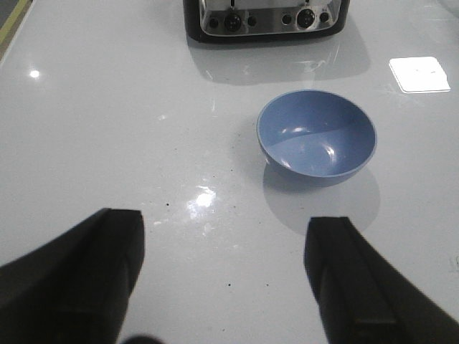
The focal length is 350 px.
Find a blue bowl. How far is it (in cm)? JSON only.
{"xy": [318, 139], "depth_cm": 45.9}
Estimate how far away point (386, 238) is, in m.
0.379
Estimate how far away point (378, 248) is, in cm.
37.2
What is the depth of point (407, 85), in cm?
52.5
